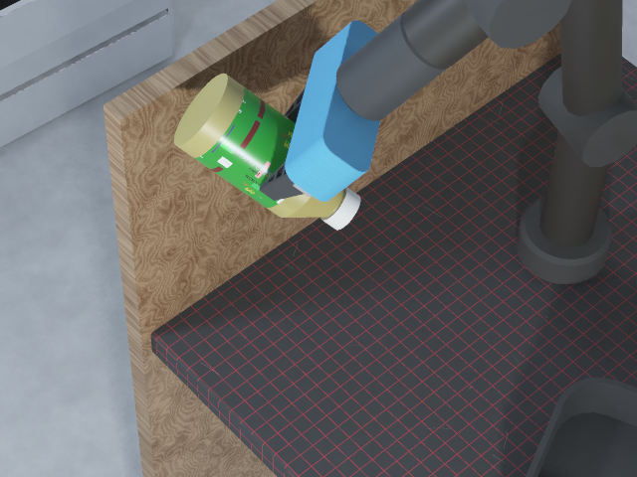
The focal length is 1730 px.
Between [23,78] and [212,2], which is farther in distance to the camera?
[212,2]

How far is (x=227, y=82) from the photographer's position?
119.7 centimetres

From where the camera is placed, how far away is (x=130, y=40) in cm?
272.0

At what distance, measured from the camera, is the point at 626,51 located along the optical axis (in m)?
2.864

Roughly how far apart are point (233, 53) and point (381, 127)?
0.874ft

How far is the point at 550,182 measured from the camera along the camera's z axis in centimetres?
145.6

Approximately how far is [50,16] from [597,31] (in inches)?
53.55

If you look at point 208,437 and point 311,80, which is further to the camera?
point 208,437

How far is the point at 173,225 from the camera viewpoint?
4.556 feet

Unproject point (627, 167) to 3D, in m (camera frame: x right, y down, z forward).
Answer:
(0.286, -0.066, 1.600)

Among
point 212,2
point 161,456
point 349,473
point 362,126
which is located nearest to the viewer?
point 362,126

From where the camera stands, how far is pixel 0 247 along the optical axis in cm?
257.8

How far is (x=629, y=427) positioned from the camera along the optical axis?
55.98 inches

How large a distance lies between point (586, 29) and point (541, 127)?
0.360 m

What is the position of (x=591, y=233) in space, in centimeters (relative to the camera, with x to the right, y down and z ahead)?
(23.7, -0.5, 149.9)

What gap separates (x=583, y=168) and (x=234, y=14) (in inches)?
61.23

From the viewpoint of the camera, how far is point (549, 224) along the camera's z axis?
148.6 centimetres
